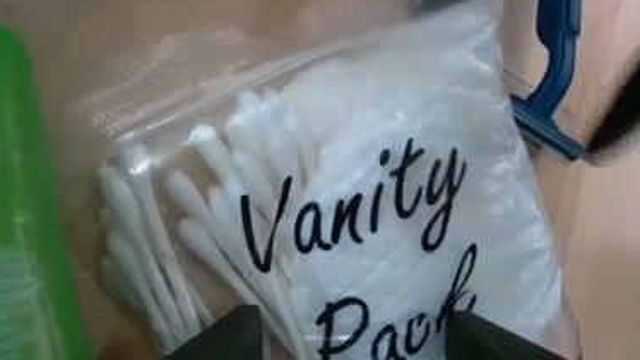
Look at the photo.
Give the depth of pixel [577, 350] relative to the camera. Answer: About 15.2 cm
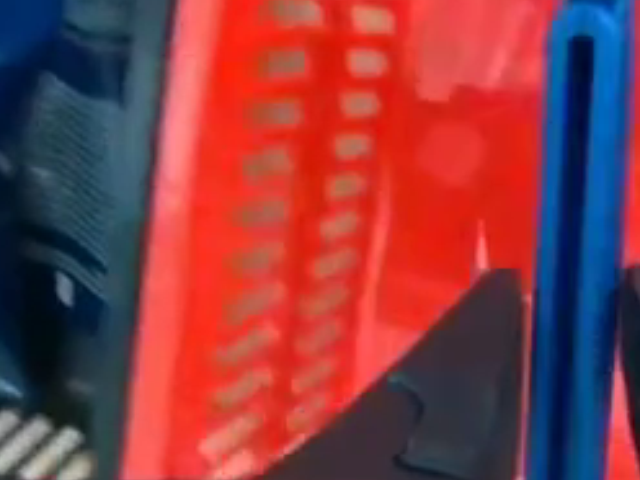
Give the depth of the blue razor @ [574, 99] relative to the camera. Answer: About 9.3 cm
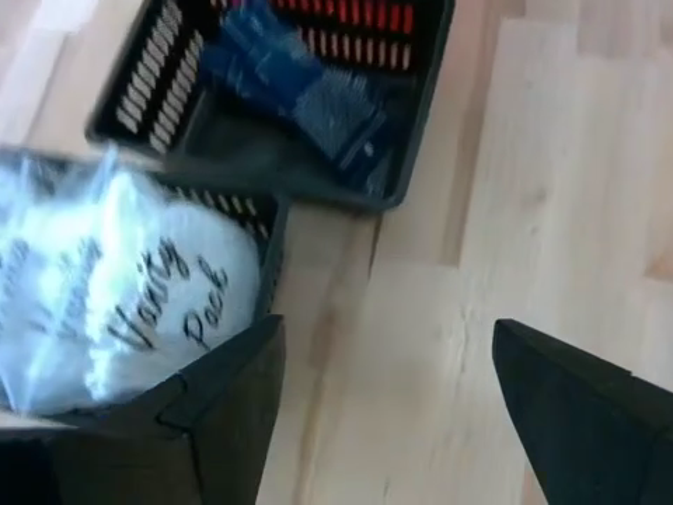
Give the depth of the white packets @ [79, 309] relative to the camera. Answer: About 17.7 cm
